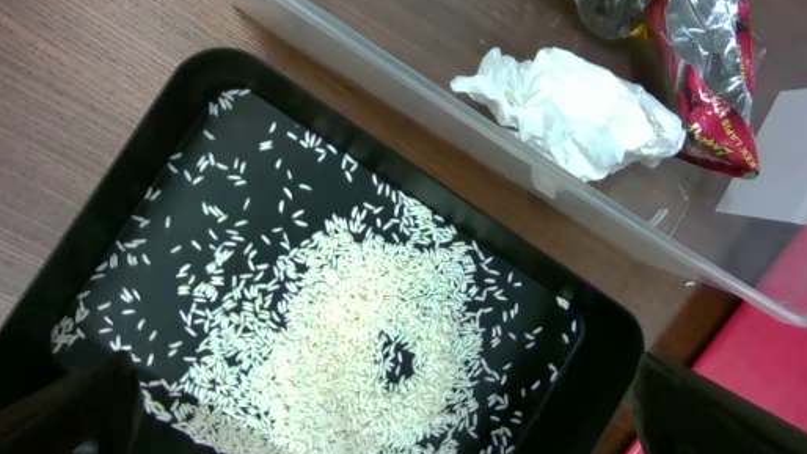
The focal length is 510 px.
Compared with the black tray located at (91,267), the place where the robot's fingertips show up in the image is lower.
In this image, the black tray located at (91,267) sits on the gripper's left.
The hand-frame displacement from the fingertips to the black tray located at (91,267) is 14.4 cm left, 6.6 cm down and 13.4 cm forward.
